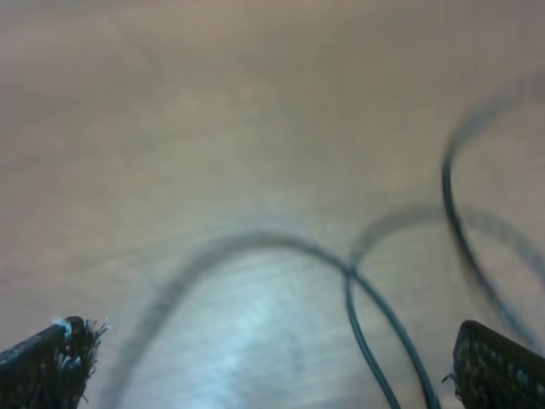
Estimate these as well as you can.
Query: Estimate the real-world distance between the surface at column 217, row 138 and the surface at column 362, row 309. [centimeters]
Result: 15.5 centimetres.
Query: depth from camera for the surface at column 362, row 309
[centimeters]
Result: 21.2 centimetres.
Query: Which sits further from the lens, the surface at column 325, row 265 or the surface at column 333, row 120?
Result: The surface at column 333, row 120.
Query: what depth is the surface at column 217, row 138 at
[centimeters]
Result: 27.1 centimetres.
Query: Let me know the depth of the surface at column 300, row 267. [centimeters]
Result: 22.6 centimetres.
